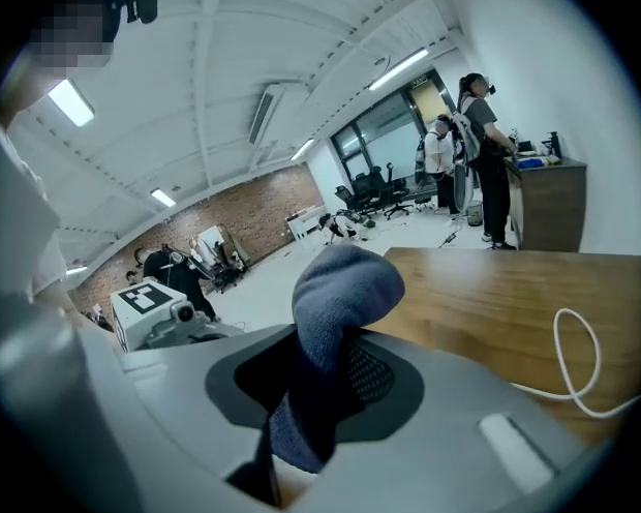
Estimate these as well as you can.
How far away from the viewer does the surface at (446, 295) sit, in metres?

about 0.221 metres

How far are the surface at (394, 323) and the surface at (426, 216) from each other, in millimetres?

about 2610 millimetres

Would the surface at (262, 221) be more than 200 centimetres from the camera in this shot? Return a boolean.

true

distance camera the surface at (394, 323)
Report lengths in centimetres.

about 23.3 centimetres

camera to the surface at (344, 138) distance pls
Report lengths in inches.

about 152.0 inches

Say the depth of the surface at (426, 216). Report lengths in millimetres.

about 2180 millimetres

